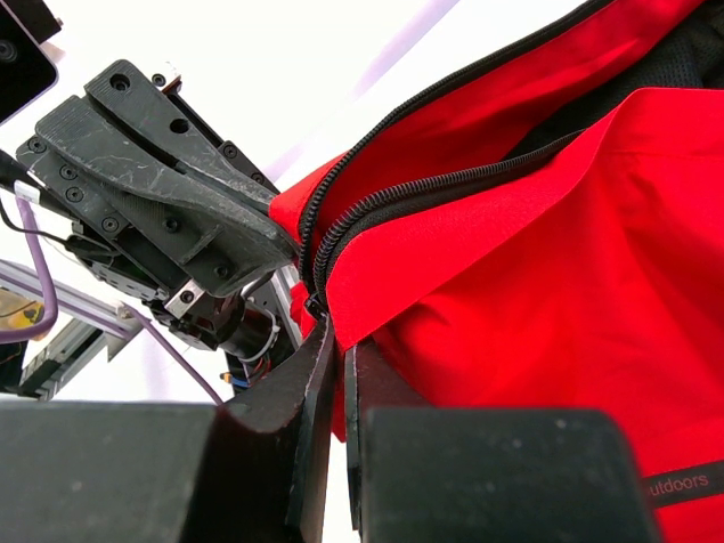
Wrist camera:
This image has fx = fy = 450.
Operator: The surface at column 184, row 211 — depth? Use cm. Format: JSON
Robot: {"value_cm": 19.5}
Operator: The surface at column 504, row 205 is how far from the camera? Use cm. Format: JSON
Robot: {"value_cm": 14.3}
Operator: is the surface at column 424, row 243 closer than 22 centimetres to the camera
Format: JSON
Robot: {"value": true}
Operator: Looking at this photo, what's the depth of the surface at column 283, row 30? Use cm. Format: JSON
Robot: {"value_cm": 64.4}
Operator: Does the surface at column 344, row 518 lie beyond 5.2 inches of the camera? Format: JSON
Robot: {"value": false}
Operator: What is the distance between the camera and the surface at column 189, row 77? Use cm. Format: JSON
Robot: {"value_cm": 63.3}
